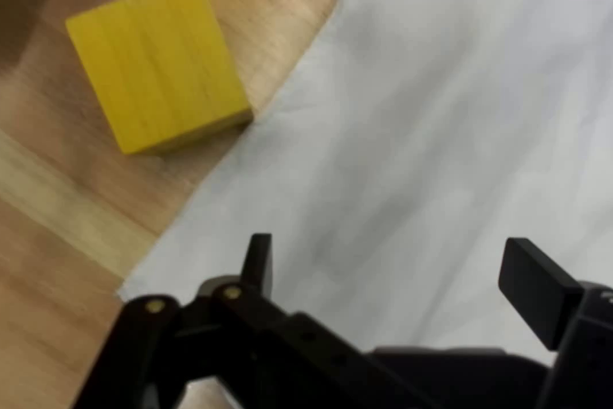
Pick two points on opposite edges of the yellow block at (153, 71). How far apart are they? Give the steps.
True size ≈ 4.9 cm
Opposite edges: (96, 93), (225, 44)
Size in pixels = √((225 - 96)² + (93 - 44)²) = 138 px
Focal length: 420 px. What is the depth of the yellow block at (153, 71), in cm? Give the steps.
Depth = focal length × true size / size in pixels = 420 × 4.9 / 138 = 14.9 cm
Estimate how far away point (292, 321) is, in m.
0.10
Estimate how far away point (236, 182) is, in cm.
20.6
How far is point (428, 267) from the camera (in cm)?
21.5
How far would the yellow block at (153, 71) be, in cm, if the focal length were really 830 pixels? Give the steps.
Depth = focal length × true size / size in pixels = 830 × 4.9 / 138 = 29.5 cm
